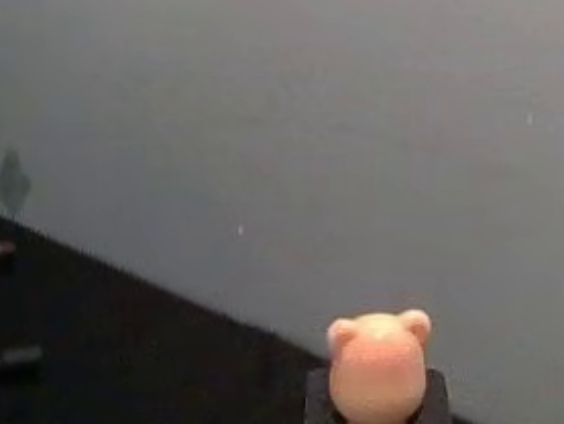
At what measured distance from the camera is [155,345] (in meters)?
0.638

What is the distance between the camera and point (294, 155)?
595 mm

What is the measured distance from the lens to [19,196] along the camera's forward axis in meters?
0.870

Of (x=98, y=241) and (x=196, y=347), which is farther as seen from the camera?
(x=98, y=241)

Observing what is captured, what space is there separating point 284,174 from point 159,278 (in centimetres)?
19.5

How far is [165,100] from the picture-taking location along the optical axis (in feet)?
2.214

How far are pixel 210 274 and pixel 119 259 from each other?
0.415ft

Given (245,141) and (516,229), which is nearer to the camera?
(516,229)

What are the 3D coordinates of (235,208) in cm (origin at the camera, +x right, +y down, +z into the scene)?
(-3.7, -0.4, 65.2)

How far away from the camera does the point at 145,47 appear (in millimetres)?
676

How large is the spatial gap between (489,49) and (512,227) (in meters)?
0.110

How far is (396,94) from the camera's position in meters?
0.521

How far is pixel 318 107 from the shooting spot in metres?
0.566

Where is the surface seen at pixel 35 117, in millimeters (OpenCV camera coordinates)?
(-244, -96, 811)

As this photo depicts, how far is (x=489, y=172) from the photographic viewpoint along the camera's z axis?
489 millimetres

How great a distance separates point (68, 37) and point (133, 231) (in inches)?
7.43

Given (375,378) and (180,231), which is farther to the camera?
(180,231)

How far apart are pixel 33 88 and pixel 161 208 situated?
20.3 cm

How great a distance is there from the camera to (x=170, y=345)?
0.637m

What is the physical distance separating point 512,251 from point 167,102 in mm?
320

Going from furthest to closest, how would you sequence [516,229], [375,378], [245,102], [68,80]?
[68,80], [245,102], [516,229], [375,378]

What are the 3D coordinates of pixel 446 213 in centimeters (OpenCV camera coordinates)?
(10.7, 0.0, 51.8)

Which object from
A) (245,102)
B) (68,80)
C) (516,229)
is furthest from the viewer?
(68,80)
